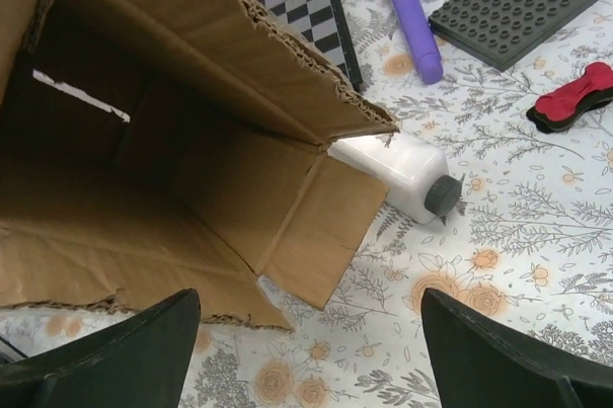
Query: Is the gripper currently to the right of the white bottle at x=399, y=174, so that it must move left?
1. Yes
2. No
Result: 2.
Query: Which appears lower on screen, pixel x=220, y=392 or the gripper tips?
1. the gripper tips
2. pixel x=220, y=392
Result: 2.
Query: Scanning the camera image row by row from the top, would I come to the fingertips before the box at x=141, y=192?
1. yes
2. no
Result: 2.
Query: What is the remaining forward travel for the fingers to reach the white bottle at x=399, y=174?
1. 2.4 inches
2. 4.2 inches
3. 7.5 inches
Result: 3.
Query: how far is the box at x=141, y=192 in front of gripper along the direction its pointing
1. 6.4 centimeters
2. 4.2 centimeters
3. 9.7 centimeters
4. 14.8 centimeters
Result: 4.
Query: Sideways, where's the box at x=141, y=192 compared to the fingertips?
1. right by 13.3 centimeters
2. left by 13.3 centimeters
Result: 2.
